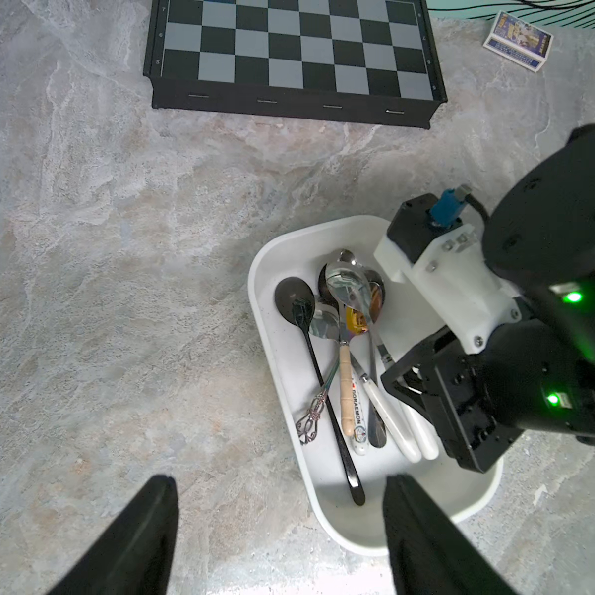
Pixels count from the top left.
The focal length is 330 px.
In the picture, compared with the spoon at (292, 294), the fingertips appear lower.
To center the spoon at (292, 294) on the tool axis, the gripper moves 1.1 centimetres to the right and 6.0 centimetres down.
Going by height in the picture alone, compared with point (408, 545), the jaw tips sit higher.
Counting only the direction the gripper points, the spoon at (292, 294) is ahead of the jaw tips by 24.6 centimetres.
